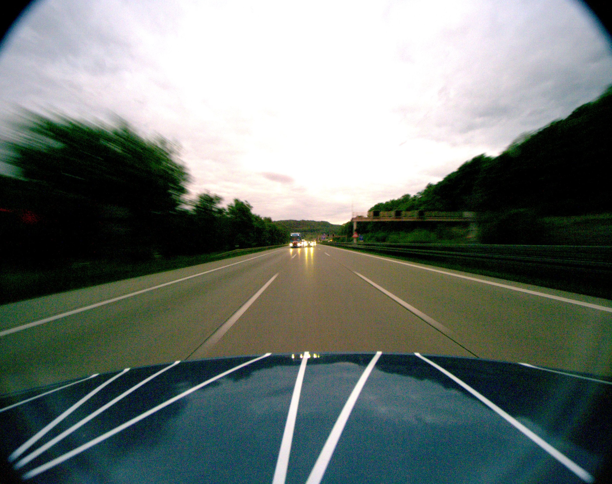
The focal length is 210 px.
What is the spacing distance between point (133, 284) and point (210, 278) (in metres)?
3.02

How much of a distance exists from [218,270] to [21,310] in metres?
8.01

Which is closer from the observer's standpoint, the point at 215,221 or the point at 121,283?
the point at 121,283

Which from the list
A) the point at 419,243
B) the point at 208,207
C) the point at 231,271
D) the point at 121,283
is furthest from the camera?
the point at 208,207

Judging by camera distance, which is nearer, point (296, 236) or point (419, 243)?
point (419, 243)

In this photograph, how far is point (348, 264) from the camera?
14990 mm

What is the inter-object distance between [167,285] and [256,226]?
139 ft

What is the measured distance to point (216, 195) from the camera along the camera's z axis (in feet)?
97.0

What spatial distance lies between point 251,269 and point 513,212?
1812 inches

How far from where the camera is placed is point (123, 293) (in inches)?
299

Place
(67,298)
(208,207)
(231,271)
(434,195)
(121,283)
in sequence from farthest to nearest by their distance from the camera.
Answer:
(434,195)
(208,207)
(231,271)
(121,283)
(67,298)

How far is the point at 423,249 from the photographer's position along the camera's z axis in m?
14.4

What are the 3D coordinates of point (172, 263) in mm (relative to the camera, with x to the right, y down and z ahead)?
(-8994, 1284, 14339)

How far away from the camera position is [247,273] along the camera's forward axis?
39.1 ft

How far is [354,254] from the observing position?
25.3 metres

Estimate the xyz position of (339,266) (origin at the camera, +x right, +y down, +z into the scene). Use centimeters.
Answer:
(207, 142, 1363)

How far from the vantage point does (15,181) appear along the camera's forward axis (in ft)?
37.5

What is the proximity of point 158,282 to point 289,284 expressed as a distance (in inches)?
244

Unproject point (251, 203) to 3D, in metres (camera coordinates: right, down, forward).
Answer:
(-10.71, -7.81, 41.12)

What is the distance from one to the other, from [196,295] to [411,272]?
9551 millimetres

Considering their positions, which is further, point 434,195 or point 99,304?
point 434,195

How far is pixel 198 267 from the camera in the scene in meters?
15.8

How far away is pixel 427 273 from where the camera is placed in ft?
33.5
